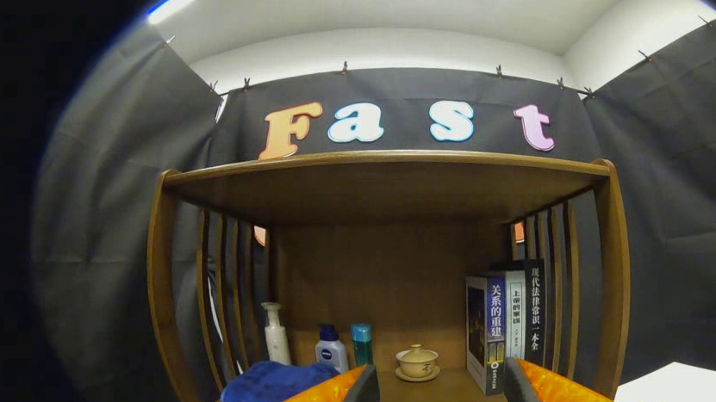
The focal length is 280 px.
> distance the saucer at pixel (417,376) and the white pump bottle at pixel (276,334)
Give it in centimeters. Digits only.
29.5
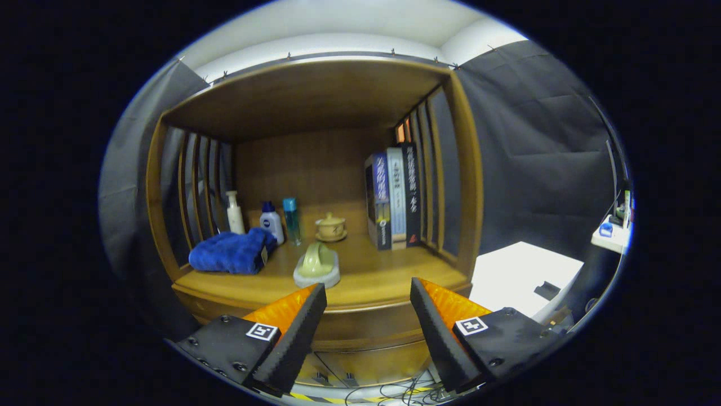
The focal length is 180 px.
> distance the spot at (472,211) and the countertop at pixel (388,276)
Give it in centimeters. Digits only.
17.7
